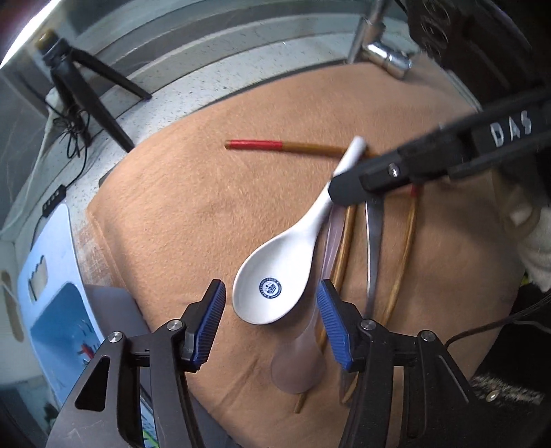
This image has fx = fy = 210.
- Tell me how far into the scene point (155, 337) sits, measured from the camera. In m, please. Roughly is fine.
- about 0.07 m
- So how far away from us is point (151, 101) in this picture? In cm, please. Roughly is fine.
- about 23 cm
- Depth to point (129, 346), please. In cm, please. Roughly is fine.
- about 6 cm
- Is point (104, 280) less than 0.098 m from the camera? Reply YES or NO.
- NO
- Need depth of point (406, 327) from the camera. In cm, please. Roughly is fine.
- about 14 cm
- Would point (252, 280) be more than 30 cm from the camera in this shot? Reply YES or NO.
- NO
